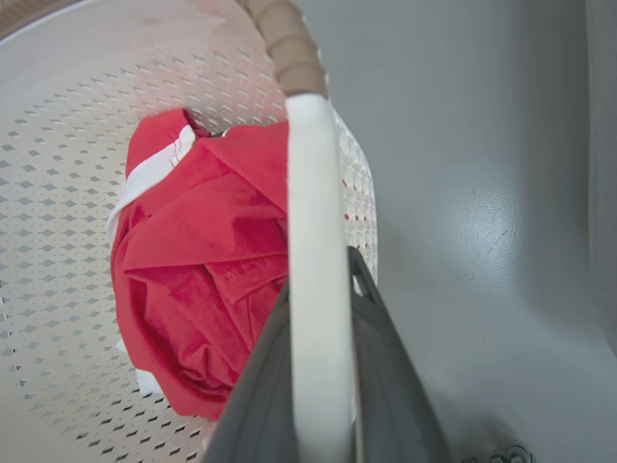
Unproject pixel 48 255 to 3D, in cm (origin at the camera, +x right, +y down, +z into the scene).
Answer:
(-20.8, 1.9, 24.9)

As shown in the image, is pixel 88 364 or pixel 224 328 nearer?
pixel 224 328

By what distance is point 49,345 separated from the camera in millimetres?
243

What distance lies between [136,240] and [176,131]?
0.254 ft

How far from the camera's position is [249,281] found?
16.5 centimetres

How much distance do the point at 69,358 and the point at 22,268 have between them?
7.9 centimetres

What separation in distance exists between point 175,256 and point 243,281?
39 millimetres

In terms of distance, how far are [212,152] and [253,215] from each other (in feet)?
0.158

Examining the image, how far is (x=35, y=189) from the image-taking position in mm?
235

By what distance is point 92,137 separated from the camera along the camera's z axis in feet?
0.760

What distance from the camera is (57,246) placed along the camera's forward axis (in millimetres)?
253

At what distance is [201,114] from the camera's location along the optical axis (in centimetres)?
21.4

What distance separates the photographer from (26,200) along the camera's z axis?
234 millimetres

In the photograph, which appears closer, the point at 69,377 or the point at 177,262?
the point at 177,262

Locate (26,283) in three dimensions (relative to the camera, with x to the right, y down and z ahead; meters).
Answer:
(-0.219, 0.041, 0.241)

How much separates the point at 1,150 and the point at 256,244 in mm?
190

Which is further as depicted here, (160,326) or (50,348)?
(50,348)

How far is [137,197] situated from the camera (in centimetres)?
20.6

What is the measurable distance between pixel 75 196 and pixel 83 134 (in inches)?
2.23

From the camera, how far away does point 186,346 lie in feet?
0.587

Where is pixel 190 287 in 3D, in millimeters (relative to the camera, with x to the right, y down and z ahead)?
(-64, 31, 171)
